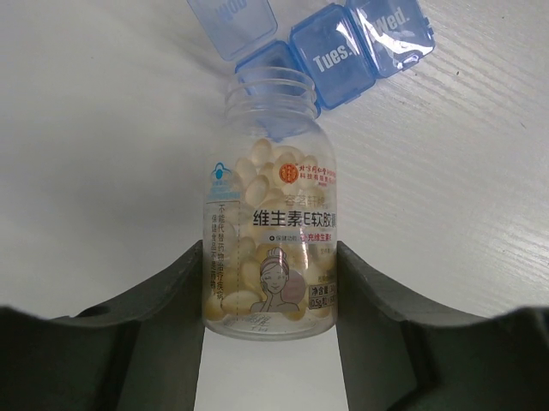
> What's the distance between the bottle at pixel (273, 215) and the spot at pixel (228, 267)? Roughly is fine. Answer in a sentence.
The distance is about 2 cm.
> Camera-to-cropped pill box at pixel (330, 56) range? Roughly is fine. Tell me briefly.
Depth: 15 cm.
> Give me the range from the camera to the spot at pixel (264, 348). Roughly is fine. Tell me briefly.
Looks like 21 cm.
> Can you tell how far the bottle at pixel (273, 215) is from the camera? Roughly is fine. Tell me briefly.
Around 11 cm.
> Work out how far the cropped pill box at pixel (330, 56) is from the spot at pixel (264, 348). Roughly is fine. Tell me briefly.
17 cm
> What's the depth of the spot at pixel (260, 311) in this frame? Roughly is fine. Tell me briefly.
10 cm or so.
